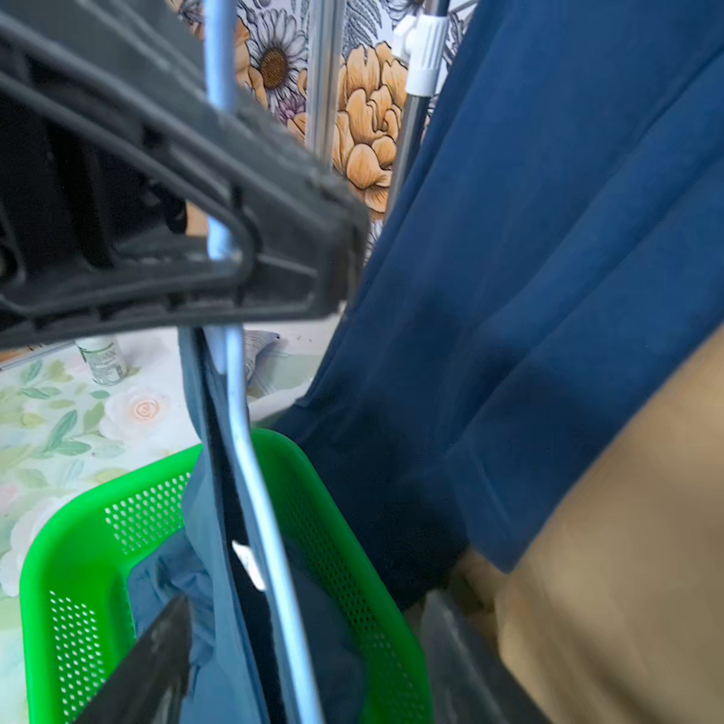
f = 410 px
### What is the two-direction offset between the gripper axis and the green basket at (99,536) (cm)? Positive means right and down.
[-20.4, 21.4]

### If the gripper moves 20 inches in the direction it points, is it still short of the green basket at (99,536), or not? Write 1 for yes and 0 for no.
0

